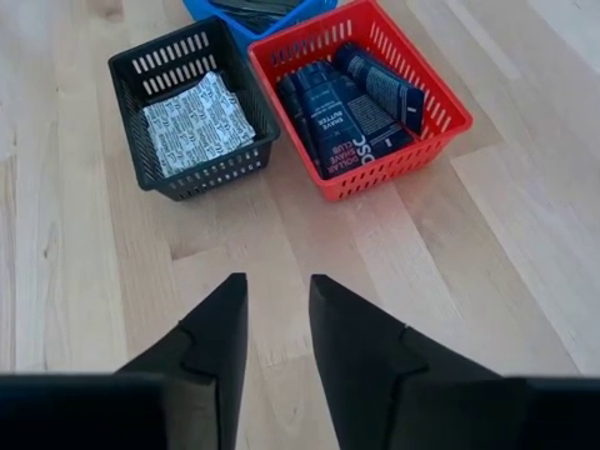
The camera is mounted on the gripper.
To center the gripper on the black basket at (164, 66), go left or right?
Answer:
left
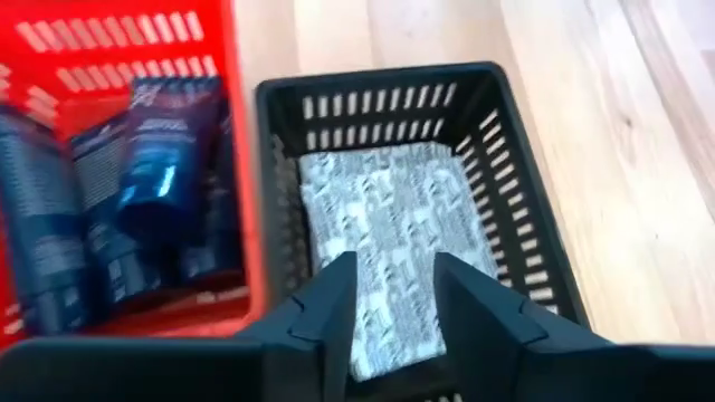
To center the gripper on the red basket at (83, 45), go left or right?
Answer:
left
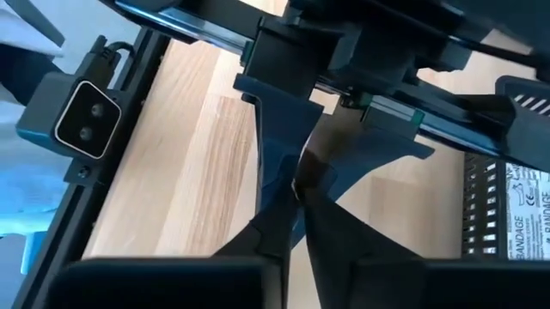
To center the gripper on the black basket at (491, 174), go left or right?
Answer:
right
